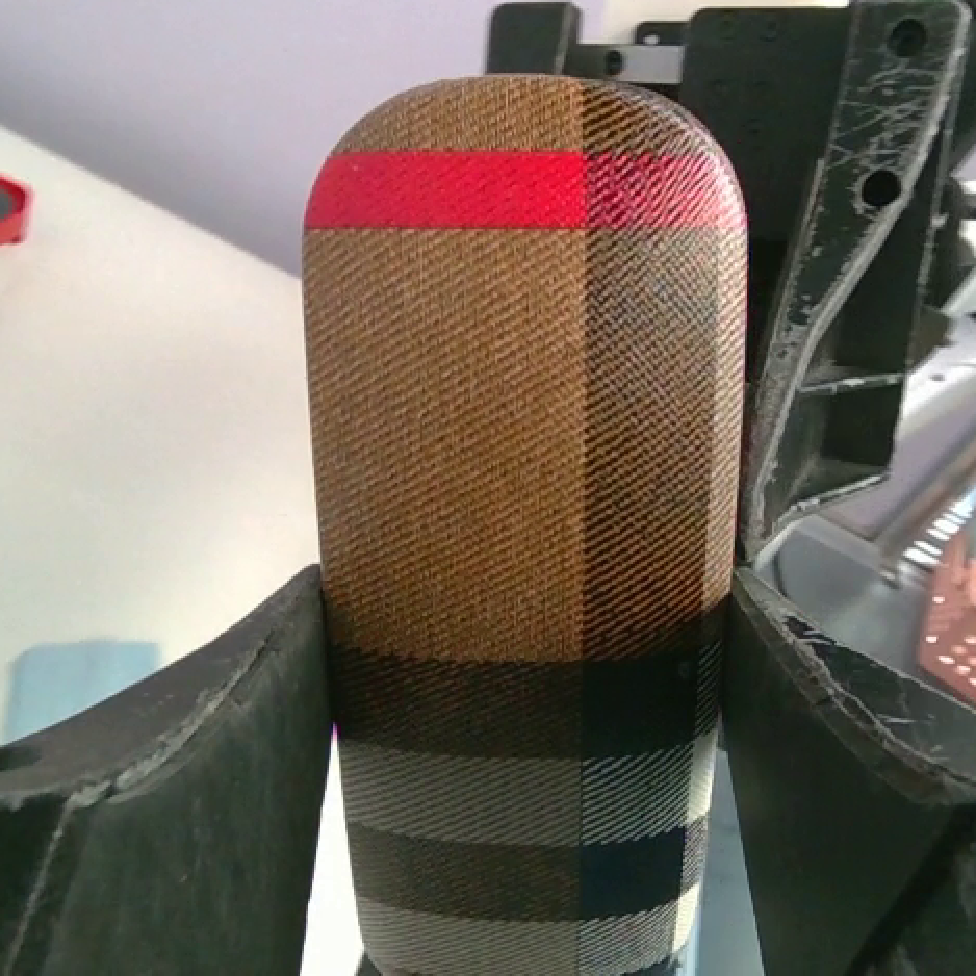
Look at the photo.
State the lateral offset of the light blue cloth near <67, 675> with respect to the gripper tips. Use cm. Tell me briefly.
Just about 23.5 centimeters to the left.
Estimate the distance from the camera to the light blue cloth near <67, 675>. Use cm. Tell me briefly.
Roughly 44.4 centimeters.
